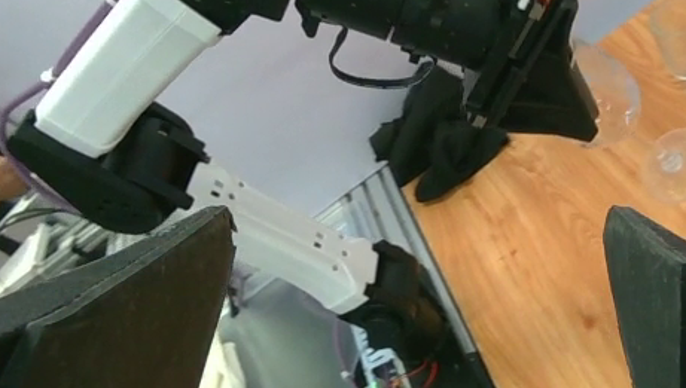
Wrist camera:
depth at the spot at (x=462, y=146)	82.8 cm
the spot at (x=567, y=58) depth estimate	36.2 cm
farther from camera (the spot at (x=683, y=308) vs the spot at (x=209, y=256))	the spot at (x=209, y=256)
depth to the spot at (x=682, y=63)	64.3 cm
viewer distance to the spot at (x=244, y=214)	56.5 cm
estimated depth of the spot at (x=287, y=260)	58.5 cm
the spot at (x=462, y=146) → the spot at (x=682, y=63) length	29.2 cm
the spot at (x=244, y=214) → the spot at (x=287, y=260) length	5.8 cm
